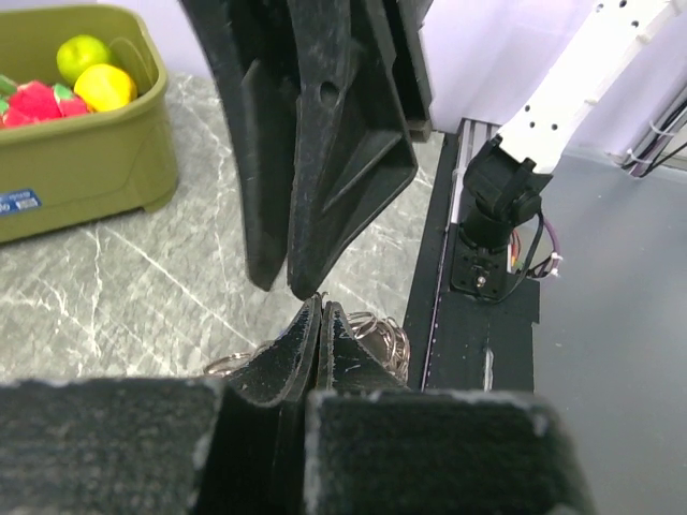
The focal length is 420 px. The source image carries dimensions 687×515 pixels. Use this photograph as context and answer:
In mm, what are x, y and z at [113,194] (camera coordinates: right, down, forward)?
(-278, -79, 506)

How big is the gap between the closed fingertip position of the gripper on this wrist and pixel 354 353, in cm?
5.3

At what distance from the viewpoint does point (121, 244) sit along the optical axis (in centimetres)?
53.0

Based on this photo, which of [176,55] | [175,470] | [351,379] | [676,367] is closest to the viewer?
[175,470]

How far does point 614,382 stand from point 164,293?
522 mm

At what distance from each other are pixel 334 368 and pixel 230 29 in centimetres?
12.1

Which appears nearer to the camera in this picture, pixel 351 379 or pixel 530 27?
pixel 351 379

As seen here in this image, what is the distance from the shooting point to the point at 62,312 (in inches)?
18.28

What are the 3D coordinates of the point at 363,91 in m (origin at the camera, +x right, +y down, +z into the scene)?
(0.008, -0.063, 0.156)

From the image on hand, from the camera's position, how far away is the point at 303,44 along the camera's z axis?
0.432 feet

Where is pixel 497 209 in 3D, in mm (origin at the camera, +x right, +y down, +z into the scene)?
(176, -57, 474)

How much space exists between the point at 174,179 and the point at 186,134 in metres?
0.139

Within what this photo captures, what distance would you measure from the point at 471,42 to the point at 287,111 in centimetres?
62.0

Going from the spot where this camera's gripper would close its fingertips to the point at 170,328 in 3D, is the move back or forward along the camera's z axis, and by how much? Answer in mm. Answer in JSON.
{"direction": "forward", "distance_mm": 314}

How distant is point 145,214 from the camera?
0.564 metres

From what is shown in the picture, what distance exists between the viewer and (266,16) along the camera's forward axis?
14.6 cm

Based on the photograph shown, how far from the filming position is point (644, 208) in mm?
652

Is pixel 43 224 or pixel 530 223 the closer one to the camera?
pixel 43 224

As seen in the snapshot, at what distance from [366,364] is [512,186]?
0.415 meters

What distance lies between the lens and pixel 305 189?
0.496 ft

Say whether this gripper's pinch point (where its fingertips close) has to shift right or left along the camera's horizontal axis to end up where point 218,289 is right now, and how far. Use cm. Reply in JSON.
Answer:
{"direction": "left", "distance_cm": 14.1}

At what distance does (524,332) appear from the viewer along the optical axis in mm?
493

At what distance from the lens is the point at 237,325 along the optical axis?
473 mm

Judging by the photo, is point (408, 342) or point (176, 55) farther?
point (176, 55)

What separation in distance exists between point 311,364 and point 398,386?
0.022 meters

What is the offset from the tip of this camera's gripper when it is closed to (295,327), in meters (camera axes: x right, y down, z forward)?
(-0.007, 0.001, -0.034)

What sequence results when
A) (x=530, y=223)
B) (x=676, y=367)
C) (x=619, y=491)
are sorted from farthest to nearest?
1. (x=530, y=223)
2. (x=676, y=367)
3. (x=619, y=491)
